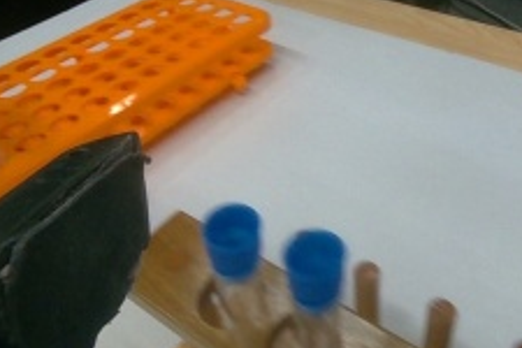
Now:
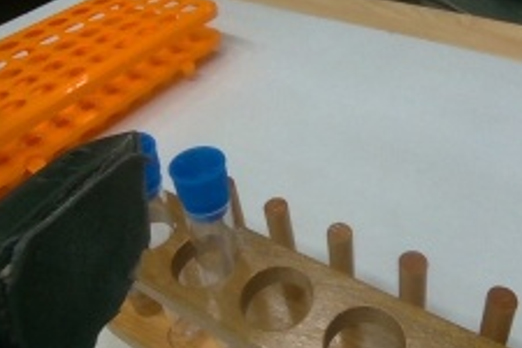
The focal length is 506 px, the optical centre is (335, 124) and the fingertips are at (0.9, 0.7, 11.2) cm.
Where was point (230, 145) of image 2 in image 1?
[279, 168]
